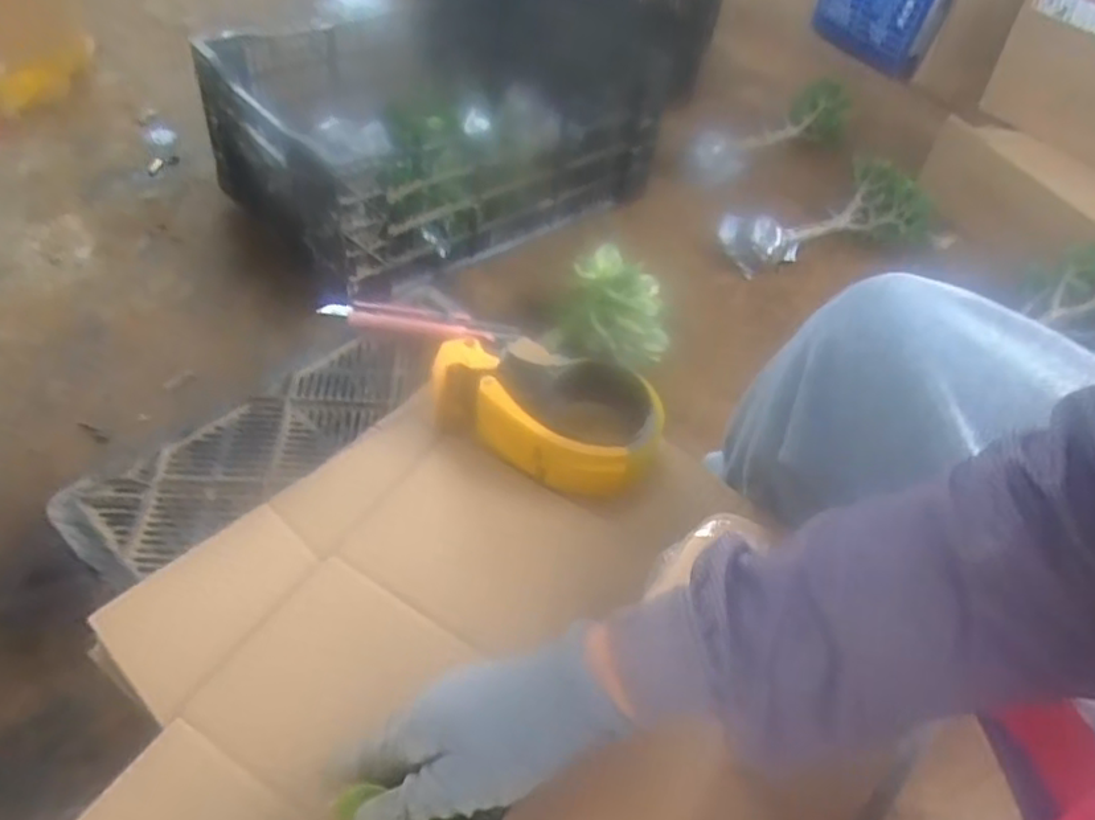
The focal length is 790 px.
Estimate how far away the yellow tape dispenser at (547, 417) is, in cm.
59.8
